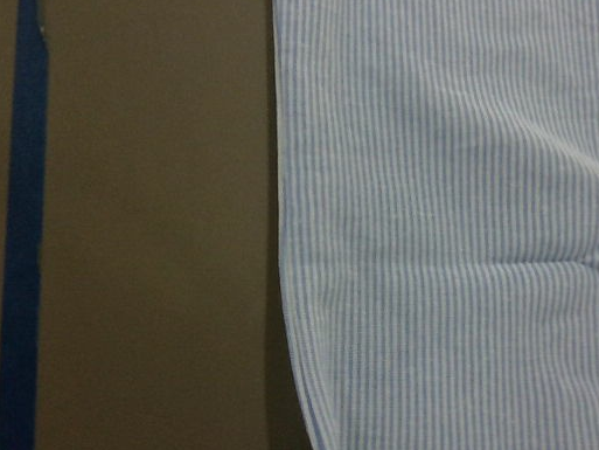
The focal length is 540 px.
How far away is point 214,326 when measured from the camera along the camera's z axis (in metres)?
0.166

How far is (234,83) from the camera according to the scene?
7.08 inches

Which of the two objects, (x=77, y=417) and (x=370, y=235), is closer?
(x=77, y=417)

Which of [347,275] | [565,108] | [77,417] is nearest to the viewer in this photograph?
[77,417]

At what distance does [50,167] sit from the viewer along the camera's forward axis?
0.543ft

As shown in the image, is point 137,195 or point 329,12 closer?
point 137,195

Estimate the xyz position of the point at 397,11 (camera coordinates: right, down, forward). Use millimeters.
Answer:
(36, -78, 197)

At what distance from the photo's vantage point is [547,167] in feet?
0.616

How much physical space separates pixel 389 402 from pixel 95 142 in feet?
0.404

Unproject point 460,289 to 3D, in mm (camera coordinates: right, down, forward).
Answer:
(54, 21, 182)

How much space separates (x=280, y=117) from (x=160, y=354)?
0.084 metres

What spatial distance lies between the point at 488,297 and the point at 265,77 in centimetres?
10.5

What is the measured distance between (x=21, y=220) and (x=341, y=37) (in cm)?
12.1

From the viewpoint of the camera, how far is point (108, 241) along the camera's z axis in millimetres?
165

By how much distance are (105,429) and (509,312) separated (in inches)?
5.20

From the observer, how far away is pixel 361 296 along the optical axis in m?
0.178

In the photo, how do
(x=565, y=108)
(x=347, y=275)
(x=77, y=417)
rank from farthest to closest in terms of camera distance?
(x=565, y=108) → (x=347, y=275) → (x=77, y=417)

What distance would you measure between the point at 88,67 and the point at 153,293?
0.248 feet

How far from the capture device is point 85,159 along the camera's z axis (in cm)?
16.8

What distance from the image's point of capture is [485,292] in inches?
7.20

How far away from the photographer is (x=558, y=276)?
18.6 cm

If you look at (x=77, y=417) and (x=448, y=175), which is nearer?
(x=77, y=417)

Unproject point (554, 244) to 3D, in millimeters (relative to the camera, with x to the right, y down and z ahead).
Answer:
(87, 7, 186)
